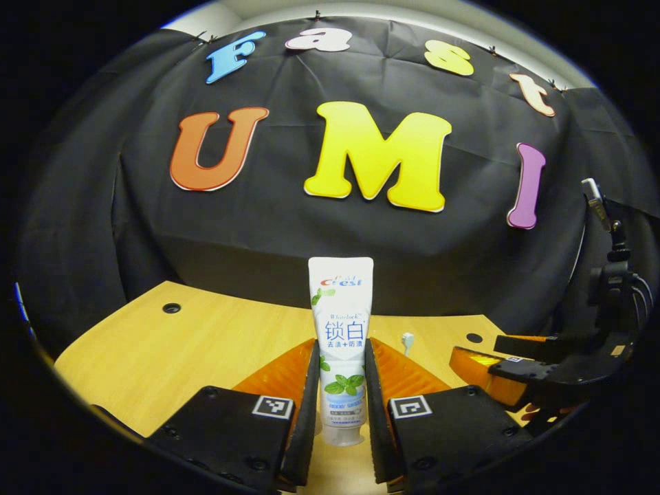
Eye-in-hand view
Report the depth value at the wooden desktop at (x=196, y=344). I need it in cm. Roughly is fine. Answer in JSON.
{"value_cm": 33}
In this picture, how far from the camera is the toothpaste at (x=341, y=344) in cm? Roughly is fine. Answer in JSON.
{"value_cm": 12}
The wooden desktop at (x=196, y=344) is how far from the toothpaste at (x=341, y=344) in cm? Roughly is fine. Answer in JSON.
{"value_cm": 38}
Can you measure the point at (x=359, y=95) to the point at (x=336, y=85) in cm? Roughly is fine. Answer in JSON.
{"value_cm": 7}
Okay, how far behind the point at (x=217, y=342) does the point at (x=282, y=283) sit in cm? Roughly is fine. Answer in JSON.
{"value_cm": 16}
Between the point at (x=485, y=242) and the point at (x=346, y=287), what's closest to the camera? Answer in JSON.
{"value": "point at (x=346, y=287)"}
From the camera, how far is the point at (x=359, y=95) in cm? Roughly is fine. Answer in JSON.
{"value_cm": 43}
